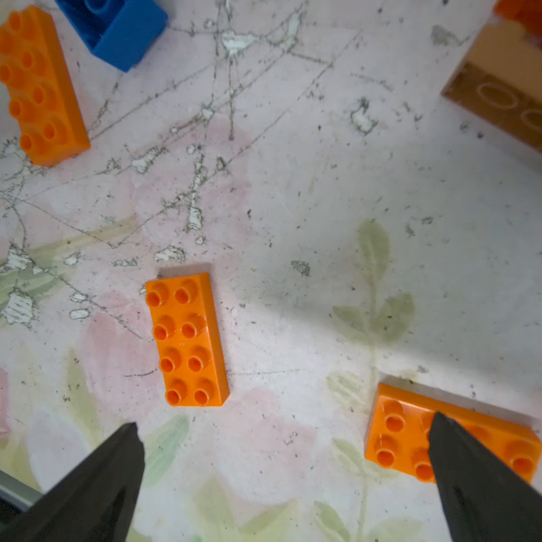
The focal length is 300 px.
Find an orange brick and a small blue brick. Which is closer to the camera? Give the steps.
Orange brick: pixel (178, 298), depth ≈ 14.6 cm
Small blue brick: pixel (118, 27), depth ≈ 12.3 cm
Comparison: 12.3 < 14.6
Answer: small blue brick
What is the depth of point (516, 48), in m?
0.084
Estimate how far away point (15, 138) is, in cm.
17.2
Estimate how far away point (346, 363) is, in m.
0.143
